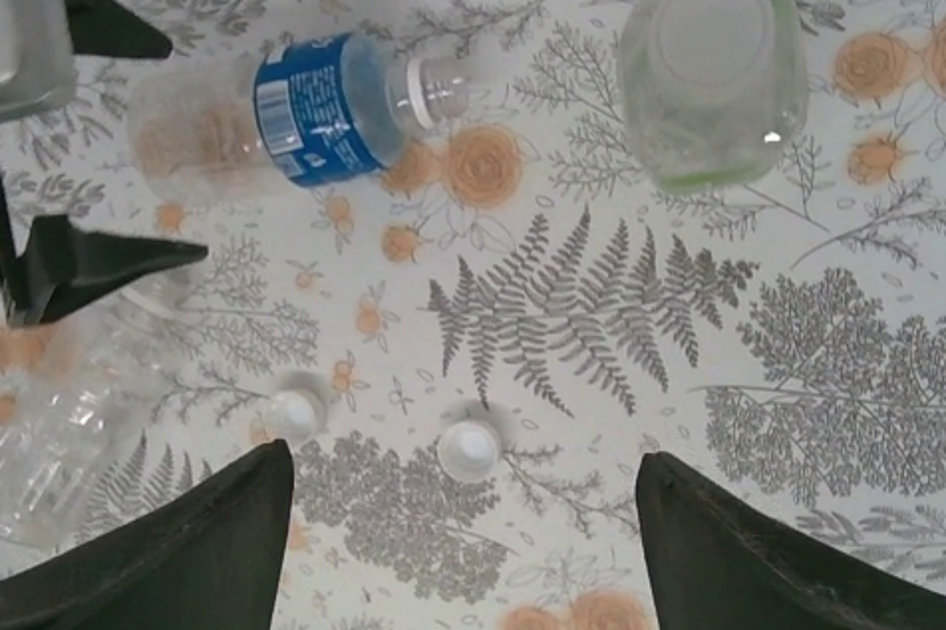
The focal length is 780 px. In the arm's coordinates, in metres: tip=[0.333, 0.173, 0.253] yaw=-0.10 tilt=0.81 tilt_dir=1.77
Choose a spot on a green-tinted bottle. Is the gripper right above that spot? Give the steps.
Green-tinted bottle: pixel (708, 78)
Where the gripper would land: (621, 355)
Error right in the picture: about 0.040 m
Error up in the picture: about 0.087 m
Picture right, in the arm's axes = (cos(yaw), sin(yaw)) = (cos(-0.10), sin(-0.10)) = (0.995, -0.100)
Picture up, in the arm's axes = (-sin(yaw), cos(yaw)) = (0.100, 0.995)
Move = error right * picture right + error up * picture up = 0.040 * (0.995, -0.100) + 0.087 * (0.100, 0.995) = (0.049, 0.083) m
Target = tip + move = (0.333, 0.173) + (0.049, 0.083) = (0.382, 0.256) m
Length of the move = sqrt(0.049^2 + 0.083^2) = 0.096 m
Lined up (within 0.02 m)? 0.096 >= 0.02, so no
